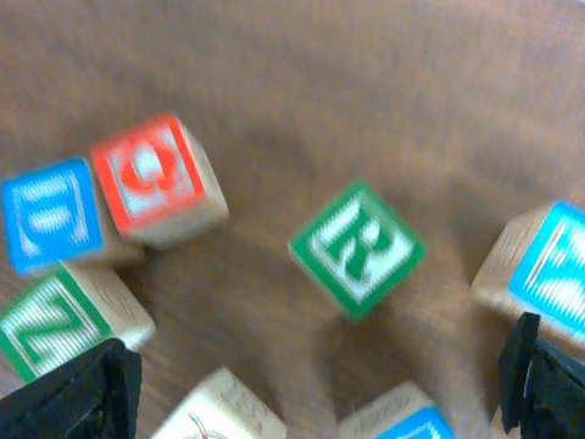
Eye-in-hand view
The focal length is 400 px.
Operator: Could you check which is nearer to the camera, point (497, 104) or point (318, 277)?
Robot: point (318, 277)
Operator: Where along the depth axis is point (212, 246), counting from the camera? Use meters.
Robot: 0.151 m
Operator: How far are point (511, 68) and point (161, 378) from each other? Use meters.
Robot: 0.178 m
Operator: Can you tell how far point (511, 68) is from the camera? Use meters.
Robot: 0.153 m
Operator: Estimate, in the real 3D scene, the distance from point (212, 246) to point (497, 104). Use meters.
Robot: 0.123 m
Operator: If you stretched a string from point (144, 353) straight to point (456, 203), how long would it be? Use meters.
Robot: 0.128 m
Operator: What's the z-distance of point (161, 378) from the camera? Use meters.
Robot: 0.144 m
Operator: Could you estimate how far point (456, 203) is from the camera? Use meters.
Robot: 0.146 m
